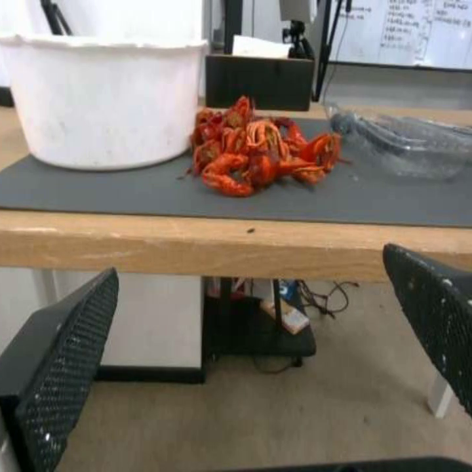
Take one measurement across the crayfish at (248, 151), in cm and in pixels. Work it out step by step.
Actual size ≈ 14.4 cm
Edges: (194, 129), (319, 180)
Size in pixels = √((319 − 194)² + (180 − 129)²) = 135 px
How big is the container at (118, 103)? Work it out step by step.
Actual size ≈ 18.1 cm
Edges: (15, 100), (197, 106)
Size in pixels = √((197 − 15)² + (106 − 100)²) = 182 px
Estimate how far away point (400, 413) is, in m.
1.086
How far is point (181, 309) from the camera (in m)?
1.043
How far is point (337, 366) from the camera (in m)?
1.227
